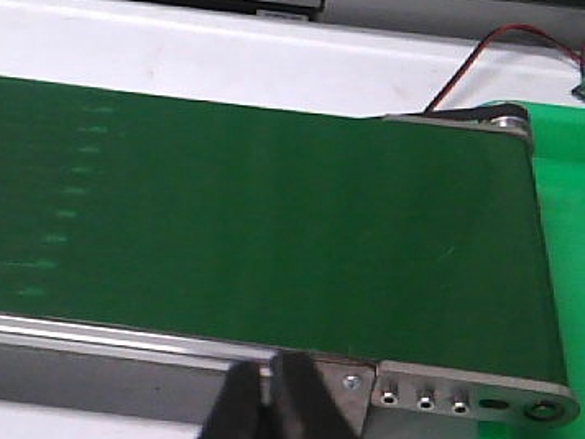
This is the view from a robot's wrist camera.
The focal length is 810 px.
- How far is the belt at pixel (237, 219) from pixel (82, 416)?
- Roughly 116 millimetres.
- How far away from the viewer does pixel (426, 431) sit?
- Roughly 385 millimetres.
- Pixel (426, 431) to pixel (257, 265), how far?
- Roughly 115 millimetres.
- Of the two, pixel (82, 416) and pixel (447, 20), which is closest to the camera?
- Pixel (82, 416).
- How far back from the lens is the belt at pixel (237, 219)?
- Roughly 371 millimetres.
